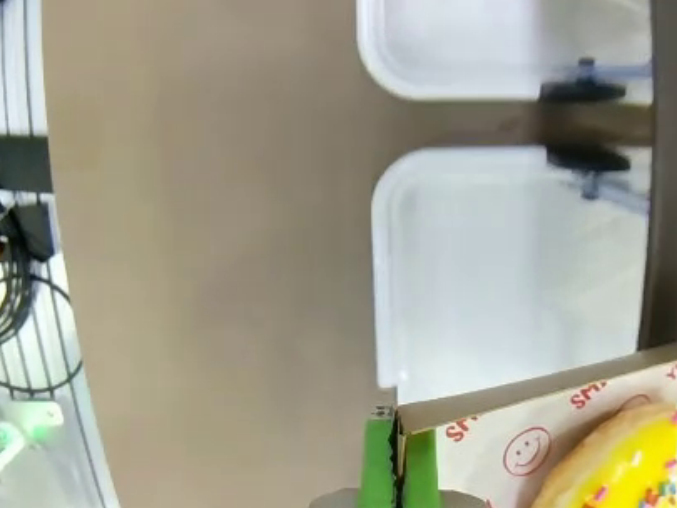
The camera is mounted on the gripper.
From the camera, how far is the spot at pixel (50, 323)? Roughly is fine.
64 centimeters.

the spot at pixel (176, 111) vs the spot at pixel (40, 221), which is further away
The spot at pixel (40, 221).

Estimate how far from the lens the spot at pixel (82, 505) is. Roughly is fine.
69 centimeters.

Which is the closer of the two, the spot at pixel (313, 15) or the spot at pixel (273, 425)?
The spot at pixel (313, 15).

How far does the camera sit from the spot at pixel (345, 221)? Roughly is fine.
46 centimeters.

